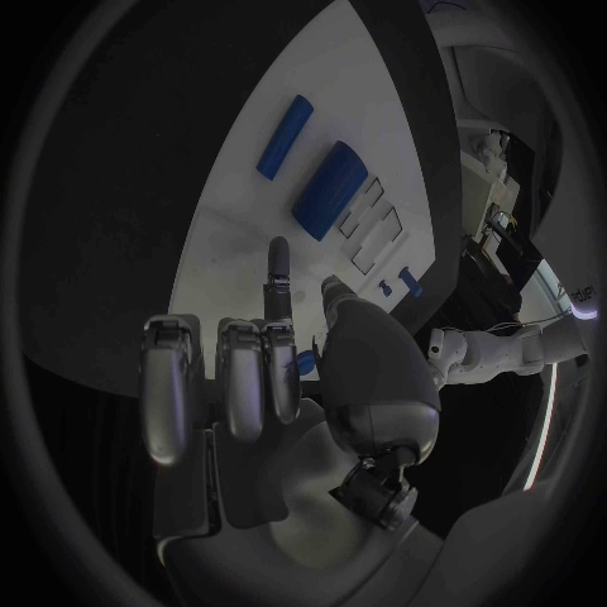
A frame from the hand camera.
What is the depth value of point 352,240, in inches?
Roughly 6.8 in.
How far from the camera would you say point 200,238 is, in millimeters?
It's 118 mm away.
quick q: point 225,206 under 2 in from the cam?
nope
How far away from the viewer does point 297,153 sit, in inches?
4.4 in, roughly.
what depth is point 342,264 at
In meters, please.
About 0.194 m.
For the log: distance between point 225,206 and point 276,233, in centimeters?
Around 4.7 cm.
